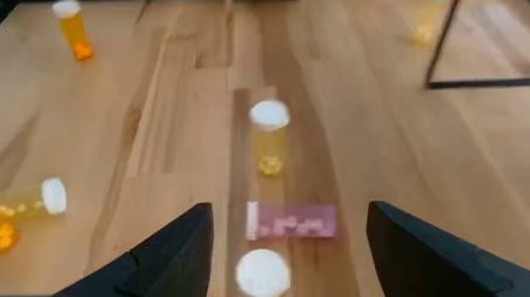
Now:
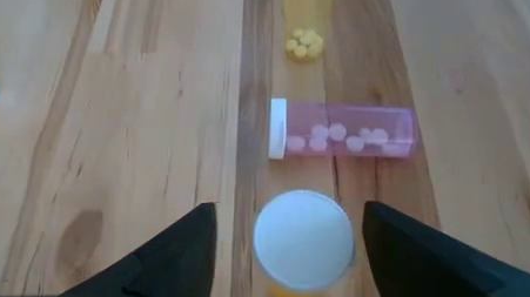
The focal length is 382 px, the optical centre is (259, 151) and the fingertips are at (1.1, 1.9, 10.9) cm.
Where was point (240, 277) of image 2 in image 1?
out of view
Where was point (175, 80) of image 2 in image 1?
[187, 190]
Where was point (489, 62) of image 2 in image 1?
[390, 176]
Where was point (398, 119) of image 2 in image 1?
[330, 212]
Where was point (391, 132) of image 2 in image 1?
[325, 220]
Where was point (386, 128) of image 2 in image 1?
[322, 218]
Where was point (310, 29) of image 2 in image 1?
[274, 156]
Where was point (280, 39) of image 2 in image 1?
[254, 162]
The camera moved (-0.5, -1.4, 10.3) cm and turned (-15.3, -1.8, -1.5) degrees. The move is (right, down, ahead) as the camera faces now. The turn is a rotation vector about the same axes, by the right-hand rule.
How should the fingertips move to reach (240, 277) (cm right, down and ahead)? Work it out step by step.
Same point in image 1: out of view, so can't triangulate
Estimated depth ≈ 15.1 cm
Right of the camera = (x - centre x) * depth / focal length = (240 - 259) * 15.1 / 382 = -0.8 cm
Down from the camera = (y - centre y) * depth / focal length = (277 - 151) * 15.1 / 382 = 5.0 cm
Offset = (right, down, depth) - fingertips = (-0.8, 5.0, 15.1) - (1.1, 1.9, 10.9) = (-1.9, 3.1, 4.2) cm
Between the fingers? no
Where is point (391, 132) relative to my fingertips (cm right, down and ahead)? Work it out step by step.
Same point in image 1: (325, 220)
Lens distortion: small
With the camera's turn undone = (325, 220) rotated by (15.3, 1.8, 1.5) degrees = (336, 119)
Shift in x = 336 - 391 = -55 px
Pixels from centre = 336 - 259 = 77 px
Depth = (focal length * move right - pixels from centre * move ahead) / shift = (382 * (-0.5) - 77 * 10.3) / (-55) = (-191 - 793.1) / (-55) = -984.1 / (-55) = 17.9 cm
Right of the camera = (x - centre x) * depth / focal length = (391 - 259) * 17.9 / 382 = 6.2 cm
Down from the camera = (y - centre y) * depth / focal length = (132 - 151) * 17.9 / 382 = -0.9 cm
Offset = (right, down, depth) - fingertips = (6.2, -0.9, 17.9) - (1.1, 1.9, 10.9) = (5.1, -2.8, 7.0) cm
Between the fingers? no
